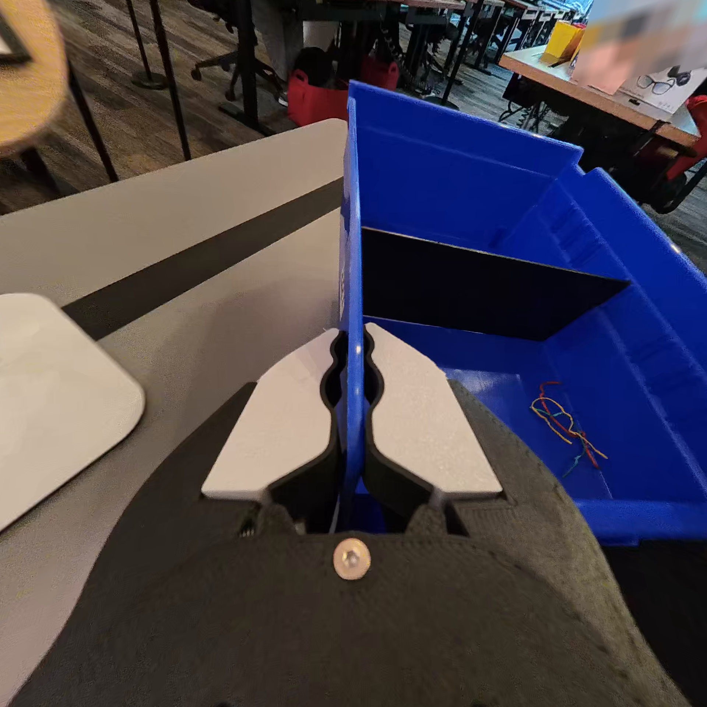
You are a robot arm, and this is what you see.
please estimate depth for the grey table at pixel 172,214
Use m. approximately 0.331 m
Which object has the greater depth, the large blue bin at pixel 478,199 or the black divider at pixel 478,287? the large blue bin
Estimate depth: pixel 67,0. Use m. approximately 2.672 m
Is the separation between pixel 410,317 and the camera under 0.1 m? no
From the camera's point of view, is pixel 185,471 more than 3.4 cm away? yes
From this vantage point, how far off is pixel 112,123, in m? approximately 1.745 m
